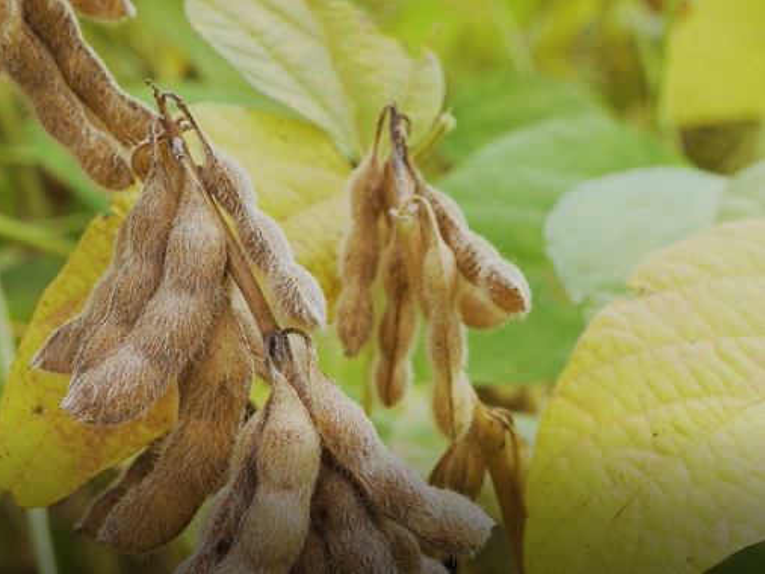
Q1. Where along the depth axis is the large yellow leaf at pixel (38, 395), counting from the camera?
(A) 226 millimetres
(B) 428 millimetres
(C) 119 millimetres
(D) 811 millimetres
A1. A

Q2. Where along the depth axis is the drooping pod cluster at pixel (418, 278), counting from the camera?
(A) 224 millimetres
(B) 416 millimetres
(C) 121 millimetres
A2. A

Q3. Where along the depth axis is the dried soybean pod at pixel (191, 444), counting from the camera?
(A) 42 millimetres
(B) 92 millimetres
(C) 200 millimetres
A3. C

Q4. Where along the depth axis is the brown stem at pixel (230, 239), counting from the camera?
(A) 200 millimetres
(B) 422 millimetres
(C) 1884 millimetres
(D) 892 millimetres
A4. A

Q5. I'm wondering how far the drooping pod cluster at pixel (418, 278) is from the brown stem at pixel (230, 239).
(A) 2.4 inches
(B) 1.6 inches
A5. B

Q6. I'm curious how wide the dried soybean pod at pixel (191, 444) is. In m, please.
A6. 0.010 metres

